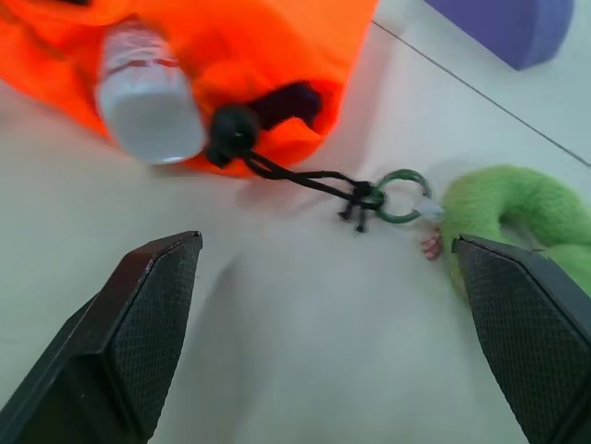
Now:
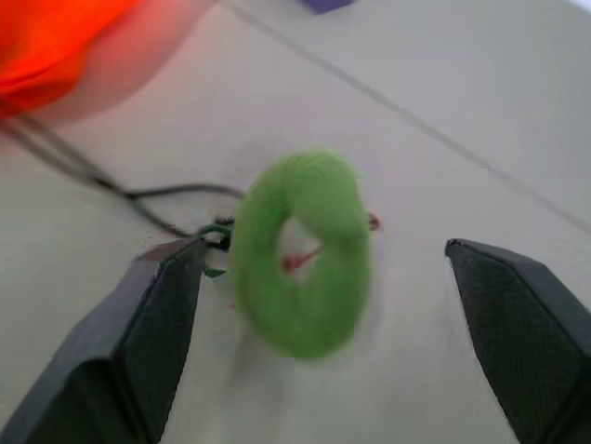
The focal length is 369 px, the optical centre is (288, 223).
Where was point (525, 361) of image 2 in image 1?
on the gripper
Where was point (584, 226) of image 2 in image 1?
out of view
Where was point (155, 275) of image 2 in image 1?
on the gripper
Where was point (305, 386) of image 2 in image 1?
out of view
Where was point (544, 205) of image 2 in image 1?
out of view
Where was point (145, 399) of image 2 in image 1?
on the gripper
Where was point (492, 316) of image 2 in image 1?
on the gripper
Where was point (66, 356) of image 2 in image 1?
on the gripper
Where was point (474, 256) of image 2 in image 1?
on the gripper
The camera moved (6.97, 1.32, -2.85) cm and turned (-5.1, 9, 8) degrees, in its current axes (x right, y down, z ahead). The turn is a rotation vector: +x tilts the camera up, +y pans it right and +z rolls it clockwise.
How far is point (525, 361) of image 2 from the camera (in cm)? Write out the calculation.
In image 1: it moves with the camera, so can't triangulate
Depth by eye ≈ 6.8 cm
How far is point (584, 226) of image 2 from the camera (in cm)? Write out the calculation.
In image 1: out of view, so can't triangulate
Depth by eye ≈ 23.1 cm
